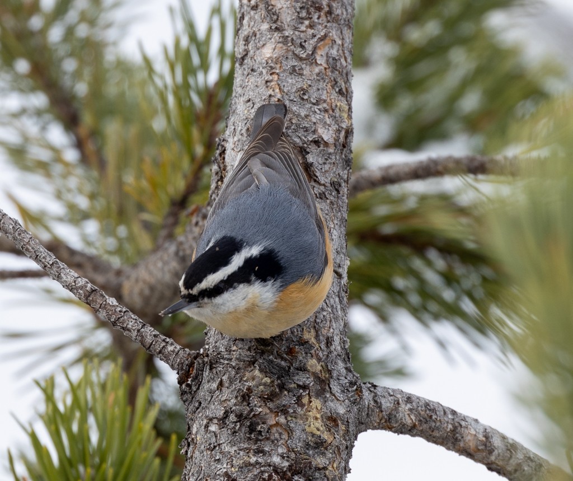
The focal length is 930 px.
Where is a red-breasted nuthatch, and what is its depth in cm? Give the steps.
Pixel: (261, 242)
Edges: (242, 337), (285, 106)
Apparent size = √((285 − 242)² + (337 − 106)²) = 235 px
Real size ≈ 8.4 cm
Depth = focal length × real size / apparent size = 930 × 8.4 / 235 = 33.2 cm
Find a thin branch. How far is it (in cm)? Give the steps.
Pixel: (431, 170)
Edges: (350, 179), (517, 160)
Apparent size = √((517 − 350)² + (179 − 160)²) = 168 px
Real size ≈ 6.9 cm
Depth = focal length × real size / apparent size = 930 × 6.9 / 168 = 38.2 cm
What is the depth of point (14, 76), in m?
0.463
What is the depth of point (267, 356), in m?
0.293
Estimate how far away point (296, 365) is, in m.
0.291
